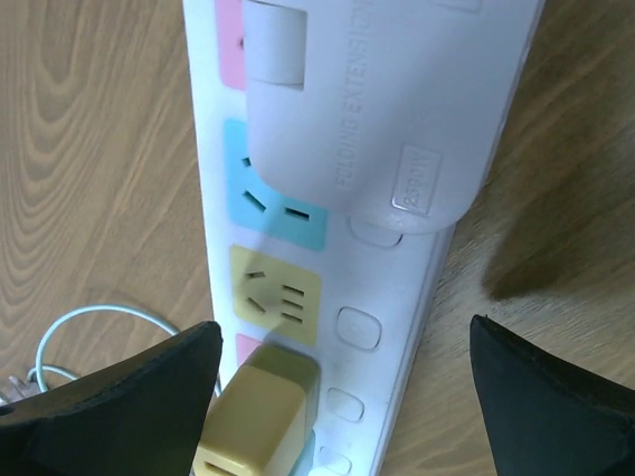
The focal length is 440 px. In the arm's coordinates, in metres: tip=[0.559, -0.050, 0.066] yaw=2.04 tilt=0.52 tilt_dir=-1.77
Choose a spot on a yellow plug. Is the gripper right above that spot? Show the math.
Yellow plug: at (262, 418)
Going straight down, the gripper lands at: (344, 328)
Gap right in the image ≈ -0.013 m
Gap up in the image ≈ -0.016 m
Image right, in the arm's axes = (cos(yaw), sin(yaw)) = (cos(2.04), sin(2.04)) = (-0.452, 0.892)
Image up, in the arm's axes = (-sin(yaw), cos(yaw)) = (-0.892, -0.452)
Move = gap right × image right + gap up × image up = -0.013 × (-0.452, 0.892) + (-0.016) × (-0.892, -0.452) = (0.020, -0.004) m
Goal = tip + move = (0.559, -0.050) + (0.020, -0.004) = (0.579, -0.054) m
Distance to move = √(0.020² + (-0.004)²) = 0.02040 m
Lined up (within 0.02 m)? 0.02040 ≥ 0.02, so no
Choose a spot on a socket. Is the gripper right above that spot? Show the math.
Socket: at (276, 295)
Going straight down, the gripper lands at: (344, 328)
Gap right in the image ≈ -0.019 m
Gap up in the image ≈ 0.014 m
Image right, in the arm's axes = (cos(yaw), sin(yaw)) = (cos(2.04), sin(2.04)) = (-0.452, 0.892)
Image up, in the arm's axes = (-sin(yaw), cos(yaw)) = (-0.892, -0.452)
Move = gap right × image right + gap up × image up = -0.019 × (-0.452, 0.892) + 0.014 × (-0.892, -0.452) = (-0.004, -0.023) m
Goal = tip + move = (0.559, -0.050) + (-0.004, -0.023) = (0.555, -0.073) m
Distance to move = √((-0.004)² + (-0.023)²) = 0.023 m
Lined up (within 0.02 m)? 0.023 ≥ 0.02, so no
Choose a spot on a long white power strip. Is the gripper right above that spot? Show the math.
Long white power strip: at (309, 278)
Going straight down, the gripper lands at: (344, 328)
Gap right in the image ≈ -0.006 m
Gap up in the image ≈ 0.023 m
Image right, in the arm's axes = (cos(yaw), sin(yaw)) = (cos(2.04), sin(2.04)) = (-0.452, 0.892)
Image up, in the arm's axes = (-sin(yaw), cos(yaw)) = (-0.892, -0.452)
Move = gap right × image right + gap up × image up = -0.006 × (-0.452, 0.892) + 0.023 × (-0.892, -0.452) = (-0.018, -0.016) m
Goal = tip + move = (0.559, -0.050) + (-0.018, -0.016) = (0.541, -0.066) m
Distance to move = √((-0.018)² + (-0.016)²) = 0.024 m
Lined up (within 0.02 m)? 0.024 ≥ 0.02, so no
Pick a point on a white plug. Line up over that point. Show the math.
White plug: at (381, 100)
Going straight down, the gripper lands at: (344, 328)
Gap right in the image ≈ 0.019 m
Gap up in the image ≈ 0.077 m
Image right, in the arm's axes = (cos(yaw), sin(yaw)) = (cos(2.04), sin(2.04)) = (-0.452, 0.892)
Image up, in the arm's axes = (-sin(yaw), cos(yaw)) = (-0.892, -0.452)
Move = gap right × image right + gap up × image up = 0.019 × (-0.452, 0.892) + 0.077 × (-0.892, -0.452) = (-0.077, -0.018) m
Goal = tip + move = (0.559, -0.050) + (-0.077, -0.018) = (0.482, -0.068) m
Distance to move = √((-0.077)² + (-0.018)²) = 0.079 m
Already lined up (within 0.02 m)? 0.079 ≥ 0.02, so no
